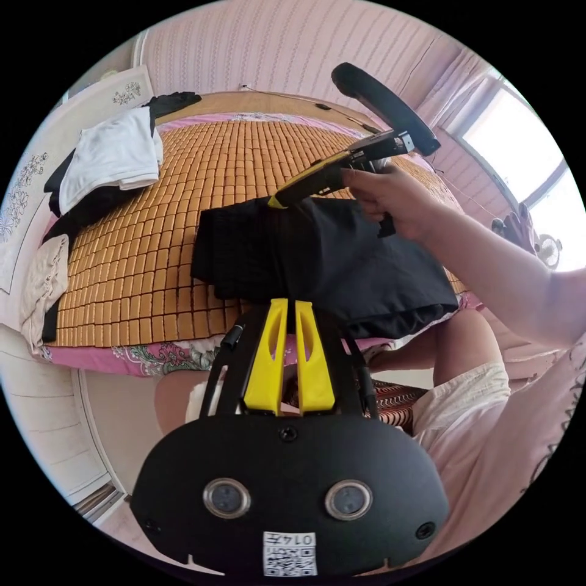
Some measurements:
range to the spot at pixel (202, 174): 30.8 centimeters.
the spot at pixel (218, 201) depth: 28.8 centimeters.
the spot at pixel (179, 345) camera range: 21.0 centimeters.
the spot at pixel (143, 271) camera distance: 21.8 centimeters.
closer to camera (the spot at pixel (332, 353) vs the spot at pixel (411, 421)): The spot at pixel (332, 353).
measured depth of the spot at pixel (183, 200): 27.3 centimeters.
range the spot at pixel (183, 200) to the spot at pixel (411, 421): 64.1 centimeters.
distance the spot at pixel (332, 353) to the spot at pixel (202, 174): 46.0 centimeters.
